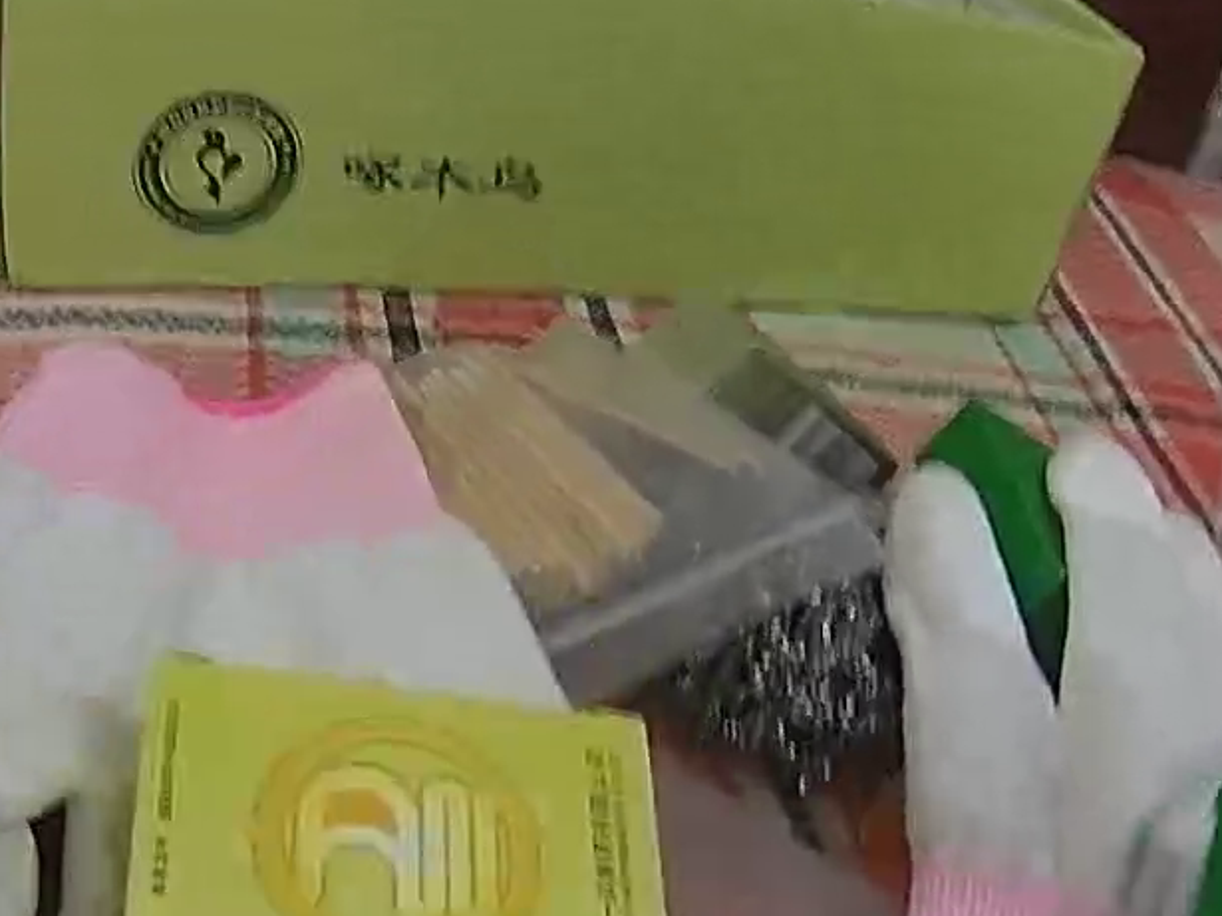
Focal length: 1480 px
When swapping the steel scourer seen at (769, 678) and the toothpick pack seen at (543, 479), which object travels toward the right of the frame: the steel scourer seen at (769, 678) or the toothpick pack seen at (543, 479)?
the toothpick pack
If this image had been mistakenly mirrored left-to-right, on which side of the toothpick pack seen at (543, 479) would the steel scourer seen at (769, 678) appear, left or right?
left
